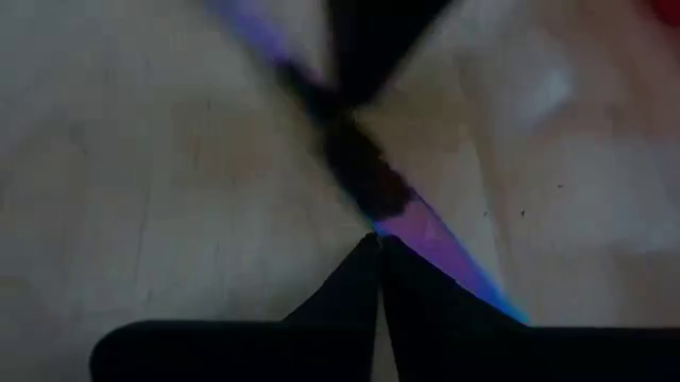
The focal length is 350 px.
**Question:** Quick one: depth of the surface at column 56, row 367?
1: 0.15 meters
2: 0.05 meters
3: 0.09 meters
**Answer:** 3

**Question:** Quick one: depth of the surface at column 487, row 248?
1: 0.04 meters
2: 0.19 meters
3: 0.12 meters
4: 0.07 meters
**Answer:** 3

**Question:** Quick one: depth of the surface at column 403, row 140?
1: 0.06 meters
2: 0.13 meters
**Answer:** 2

**Question:** Quick one: depth of the surface at column 494, row 183?
1: 0.25 meters
2: 0.13 meters
**Answer:** 2

**Question:** Quick one: depth of the surface at column 225, row 293?
1: 0.06 meters
2: 0.10 meters
**Answer:** 2

**Question:** Quick one: depth of the surface at column 237, row 158?
1: 0.08 meters
2: 0.05 meters
3: 0.11 meters
**Answer:** 3

**Question:** From the camera, how far is the surface at column 261, row 235?
1: 0.11 meters
2: 0.01 meters
3: 0.03 meters
4: 0.06 meters
**Answer:** 1

